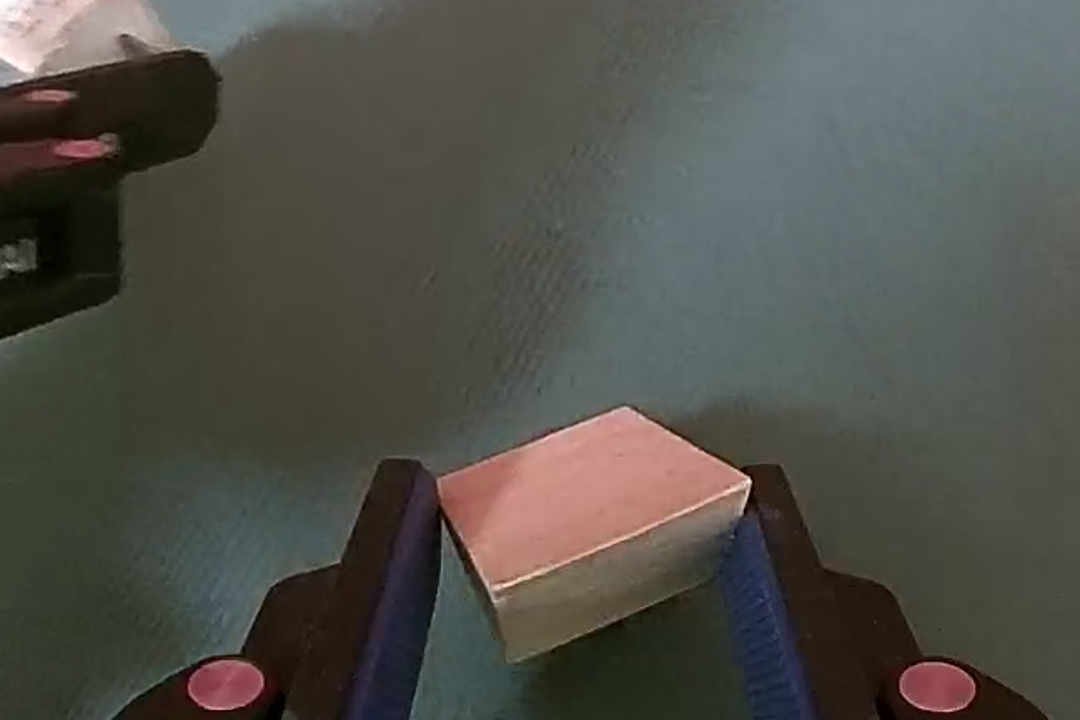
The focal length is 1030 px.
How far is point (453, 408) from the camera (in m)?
0.168
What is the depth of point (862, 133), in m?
0.202
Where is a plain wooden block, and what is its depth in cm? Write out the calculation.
Pixel: (584, 526)
Endpoints: (470, 574), (730, 466)
Span in pixels = √((730 - 470)² + (574 - 466)²) = 282 px
Physical span ≈ 3.1 cm
Depth = focal length · physical span / span in pixels = 1030 · 3.1 / 282 = 11.3 cm
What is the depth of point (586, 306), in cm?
18.0
